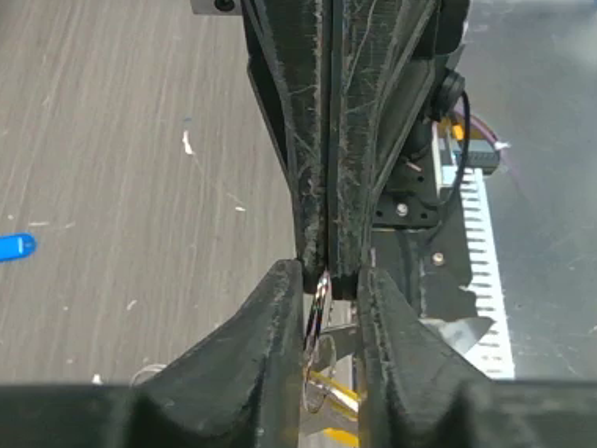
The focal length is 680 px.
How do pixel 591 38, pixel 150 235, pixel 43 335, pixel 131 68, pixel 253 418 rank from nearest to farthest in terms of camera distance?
pixel 253 418 → pixel 43 335 → pixel 150 235 → pixel 131 68 → pixel 591 38

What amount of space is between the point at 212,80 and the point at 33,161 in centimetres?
18.7

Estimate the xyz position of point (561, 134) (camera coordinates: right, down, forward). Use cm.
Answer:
(26.7, -9.1, 67.2)

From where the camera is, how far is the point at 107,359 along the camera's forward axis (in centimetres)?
52.9

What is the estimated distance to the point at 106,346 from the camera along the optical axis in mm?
535

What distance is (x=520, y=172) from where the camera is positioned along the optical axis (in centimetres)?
64.2

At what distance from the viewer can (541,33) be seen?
753 millimetres

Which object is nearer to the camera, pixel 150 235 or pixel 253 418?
pixel 253 418

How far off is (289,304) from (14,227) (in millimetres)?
527

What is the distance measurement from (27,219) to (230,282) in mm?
184

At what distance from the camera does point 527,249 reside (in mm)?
596

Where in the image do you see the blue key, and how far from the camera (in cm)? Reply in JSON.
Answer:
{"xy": [3, 247], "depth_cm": 57.3}

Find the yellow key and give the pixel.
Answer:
(341, 400)

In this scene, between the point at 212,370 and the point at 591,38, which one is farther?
the point at 591,38

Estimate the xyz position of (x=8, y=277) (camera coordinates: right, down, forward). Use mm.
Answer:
(-233, 43, 562)

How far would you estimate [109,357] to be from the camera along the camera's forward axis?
530mm

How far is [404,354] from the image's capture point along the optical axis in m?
0.091

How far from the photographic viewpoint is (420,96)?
0.185 meters

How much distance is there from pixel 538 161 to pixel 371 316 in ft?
1.946
